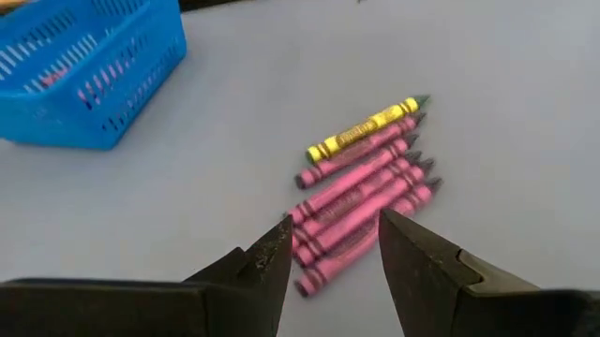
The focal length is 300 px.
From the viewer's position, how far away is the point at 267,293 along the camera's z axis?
0.063 metres

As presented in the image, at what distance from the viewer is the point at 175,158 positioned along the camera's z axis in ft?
0.630

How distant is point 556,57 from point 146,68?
0.955 ft

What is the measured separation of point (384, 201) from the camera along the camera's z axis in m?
0.150

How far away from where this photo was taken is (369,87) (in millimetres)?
212

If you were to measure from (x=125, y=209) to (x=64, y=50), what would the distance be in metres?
0.182

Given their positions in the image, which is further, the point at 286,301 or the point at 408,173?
the point at 408,173

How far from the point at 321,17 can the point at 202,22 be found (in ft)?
0.398

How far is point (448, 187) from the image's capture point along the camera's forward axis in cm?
15.6

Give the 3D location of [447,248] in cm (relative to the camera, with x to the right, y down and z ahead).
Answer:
(3.5, 1.8, 7.2)

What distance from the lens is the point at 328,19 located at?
0.909 feet

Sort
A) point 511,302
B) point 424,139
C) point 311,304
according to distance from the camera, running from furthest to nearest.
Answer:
point 424,139 → point 311,304 → point 511,302

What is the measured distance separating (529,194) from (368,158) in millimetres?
80

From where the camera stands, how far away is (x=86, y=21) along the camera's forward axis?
271 millimetres

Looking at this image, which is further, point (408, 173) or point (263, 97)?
point (263, 97)

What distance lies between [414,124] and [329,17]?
15.6 cm

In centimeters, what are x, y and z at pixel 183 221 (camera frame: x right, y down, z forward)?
(-6.4, 2.7, 16.3)

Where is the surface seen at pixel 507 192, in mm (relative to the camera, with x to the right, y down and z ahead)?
(102, 10, 150)

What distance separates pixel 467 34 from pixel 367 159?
0.152m

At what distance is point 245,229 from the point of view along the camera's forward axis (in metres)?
0.155

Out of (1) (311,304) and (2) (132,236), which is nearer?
(1) (311,304)

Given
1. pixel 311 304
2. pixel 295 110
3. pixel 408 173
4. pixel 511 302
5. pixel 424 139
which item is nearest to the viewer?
pixel 511 302

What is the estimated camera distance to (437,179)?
15.7 cm
